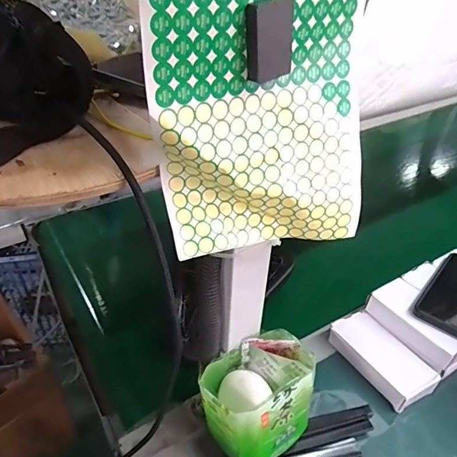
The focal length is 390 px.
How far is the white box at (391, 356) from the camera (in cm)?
51.0
